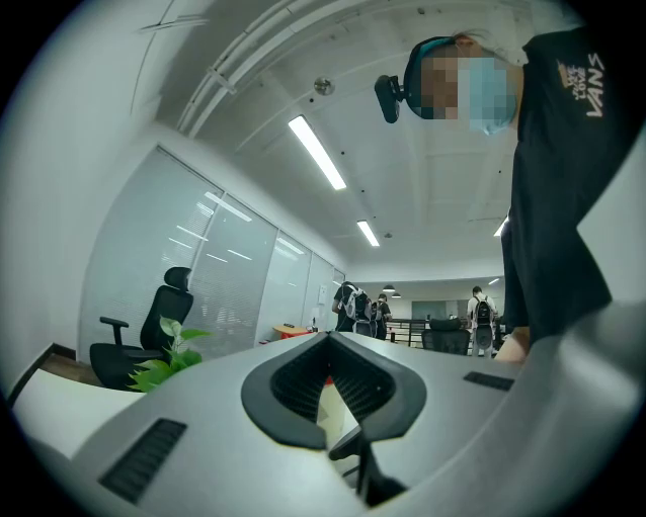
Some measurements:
1. Tell me how far into the scene the spot at (x=436, y=306) sits, measured from the camera. A rough figure will do.
5.2 meters
2. Report the depth value at the spot at (x=442, y=296). A rough figure will do.
5.0 meters
3. Order the spot at (x=377, y=202) and the spot at (x=331, y=281) by distance to the camera: which is closest?
The spot at (x=377, y=202)
4. Need depth of the spot at (x=202, y=346) from the camera. A rough figure will do.
1.4 meters
5. In this picture, how far from the camera is the spot at (x=274, y=132)? A rough figure will do.
2.1 meters
6. what depth is the spot at (x=420, y=149) at
A rough figure will do.
2.1 meters
